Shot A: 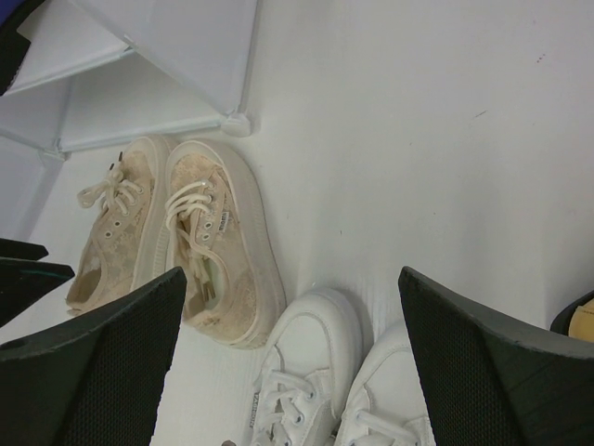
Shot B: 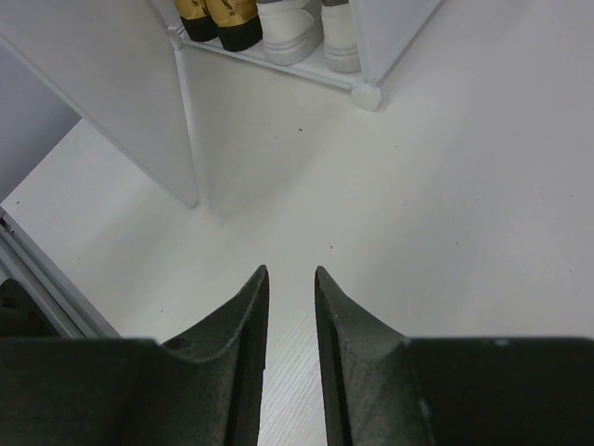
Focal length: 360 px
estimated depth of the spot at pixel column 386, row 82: 45.1 cm.
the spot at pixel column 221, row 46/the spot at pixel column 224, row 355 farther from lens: The spot at pixel column 221, row 46.
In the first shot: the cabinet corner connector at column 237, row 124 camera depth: 42.4 cm.
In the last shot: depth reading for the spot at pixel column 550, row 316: 28.3 cm.
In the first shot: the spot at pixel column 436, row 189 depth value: 32.3 cm.
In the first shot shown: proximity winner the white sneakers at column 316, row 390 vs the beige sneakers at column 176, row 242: The white sneakers.
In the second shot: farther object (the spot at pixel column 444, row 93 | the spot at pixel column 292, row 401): The spot at pixel column 444, row 93.
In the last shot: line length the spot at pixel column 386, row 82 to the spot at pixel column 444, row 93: 7.3 cm.
